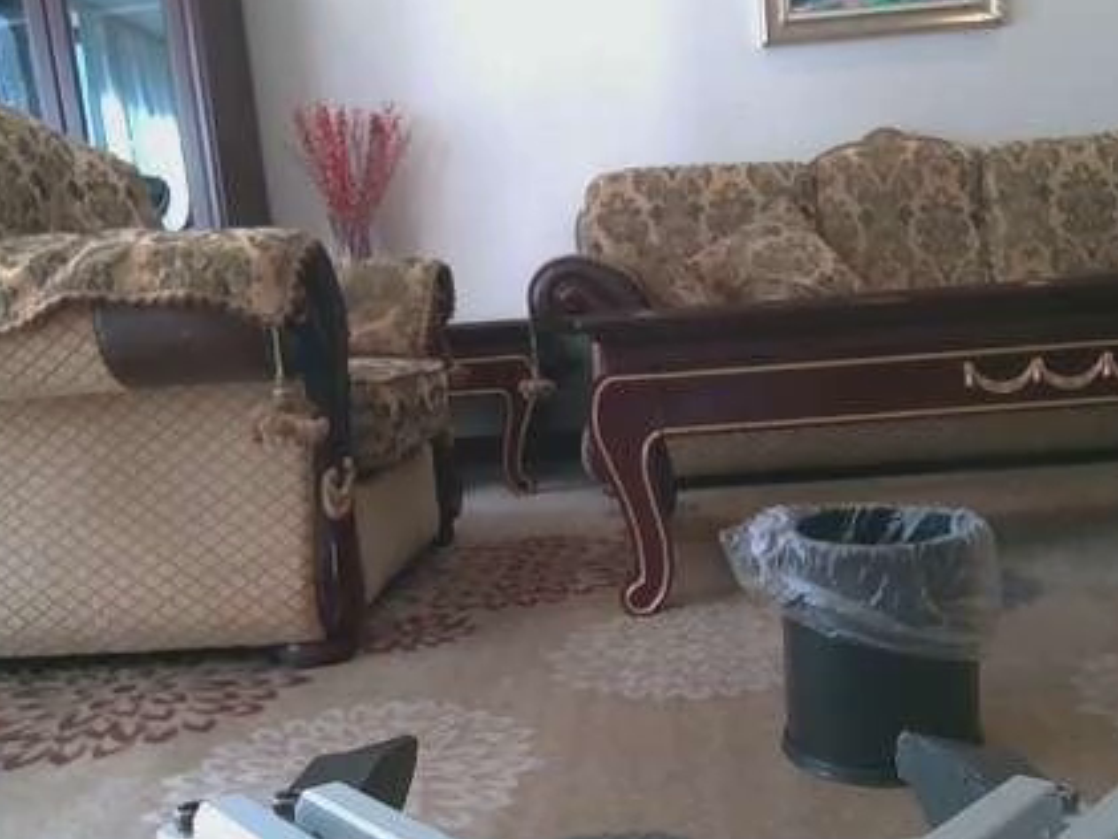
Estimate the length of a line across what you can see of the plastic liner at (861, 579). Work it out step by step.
Physical size ≈ 28.1 cm
Edge pixels: (734, 573), (1000, 586)
Size in the image = √((1000 − 734)² + (586 − 573)²) = 266 px
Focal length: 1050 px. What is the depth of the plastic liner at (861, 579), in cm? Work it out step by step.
Distance = focal length × physical size ÷ size in the image = 1050 × 28.1 ÷ 266 = 110.9 cm
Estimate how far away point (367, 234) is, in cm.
362.0
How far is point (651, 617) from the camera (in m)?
1.784
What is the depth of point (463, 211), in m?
3.721
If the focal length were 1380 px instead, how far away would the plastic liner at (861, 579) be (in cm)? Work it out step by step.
Distance = focal length × physical size ÷ size in the image = 1380 × 28.1 ÷ 266 = 145.8 cm
